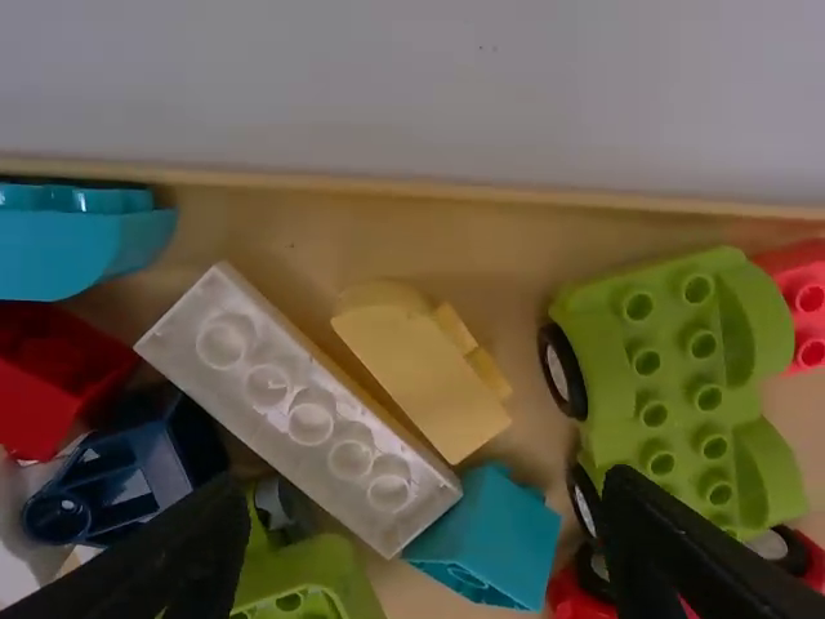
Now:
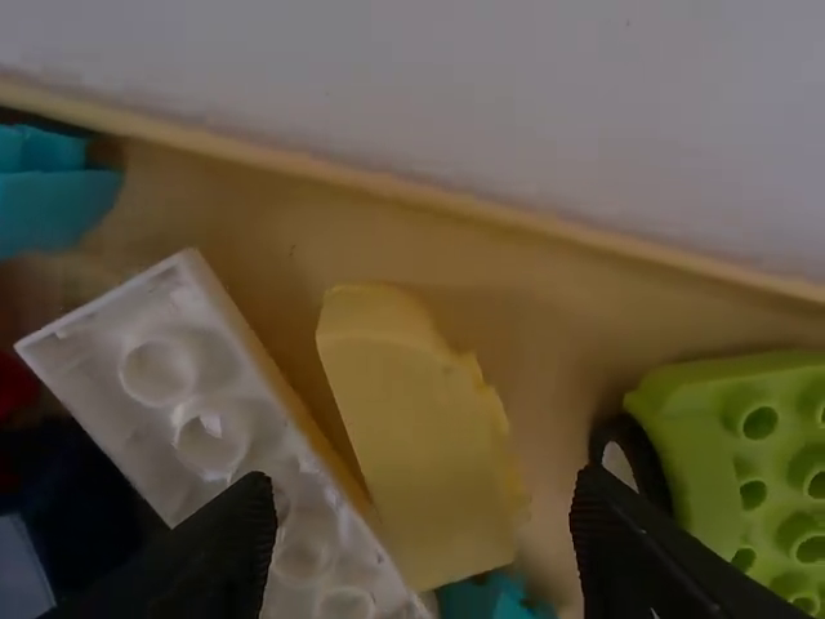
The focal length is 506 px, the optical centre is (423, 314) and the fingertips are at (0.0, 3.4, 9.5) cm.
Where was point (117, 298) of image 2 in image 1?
[185, 304]
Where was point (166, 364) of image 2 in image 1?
[225, 340]
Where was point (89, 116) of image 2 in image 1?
[148, 174]
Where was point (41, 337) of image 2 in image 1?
[147, 338]
